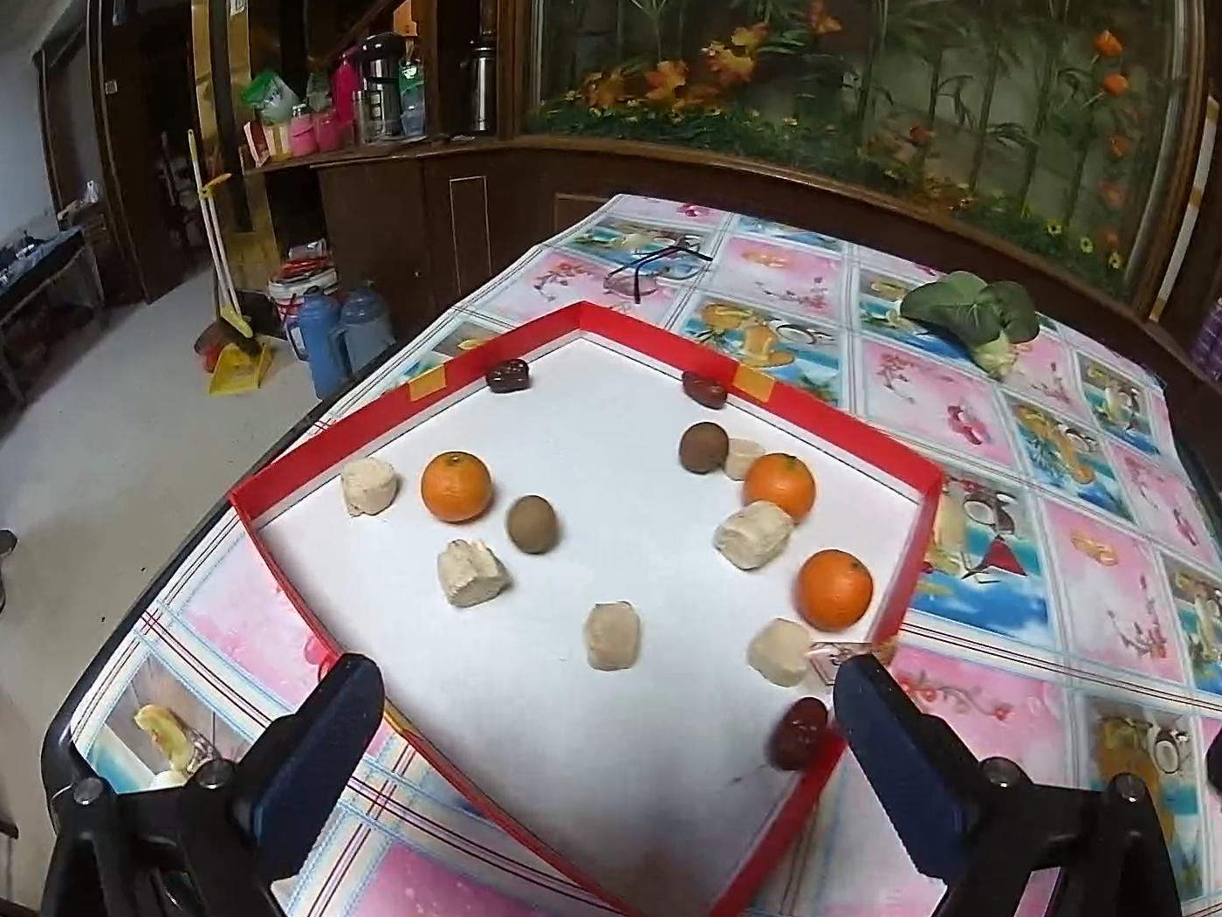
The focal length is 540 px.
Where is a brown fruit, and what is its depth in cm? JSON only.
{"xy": [532, 525], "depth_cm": 22.0}
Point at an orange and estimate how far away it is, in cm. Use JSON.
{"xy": [456, 485], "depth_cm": 22.1}
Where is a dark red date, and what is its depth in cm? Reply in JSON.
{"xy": [799, 734], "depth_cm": 16.4}
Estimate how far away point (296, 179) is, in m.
1.436
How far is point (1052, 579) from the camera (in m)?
0.237
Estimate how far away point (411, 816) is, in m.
0.152
